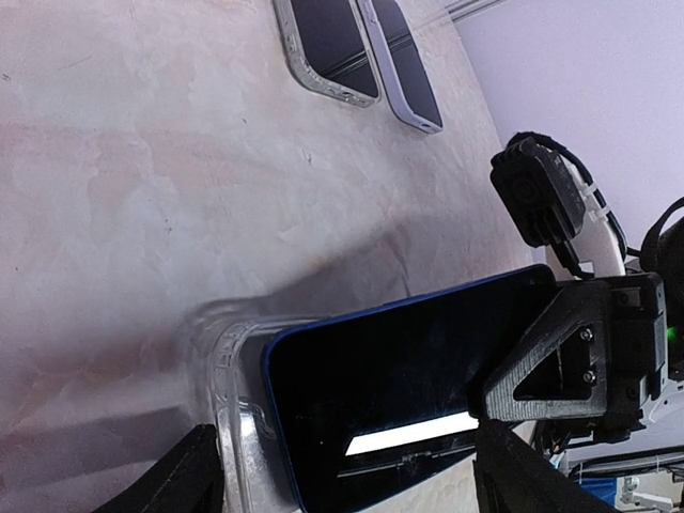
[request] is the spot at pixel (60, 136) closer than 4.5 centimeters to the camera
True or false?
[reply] false
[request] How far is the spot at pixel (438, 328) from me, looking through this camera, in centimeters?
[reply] 13.4 centimeters
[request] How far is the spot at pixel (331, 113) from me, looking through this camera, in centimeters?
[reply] 18.9 centimeters
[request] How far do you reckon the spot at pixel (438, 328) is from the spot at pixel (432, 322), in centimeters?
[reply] 0.4 centimeters
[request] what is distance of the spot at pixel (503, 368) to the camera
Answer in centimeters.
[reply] 13.9 centimeters
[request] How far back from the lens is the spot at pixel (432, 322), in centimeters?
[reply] 13.3 centimeters
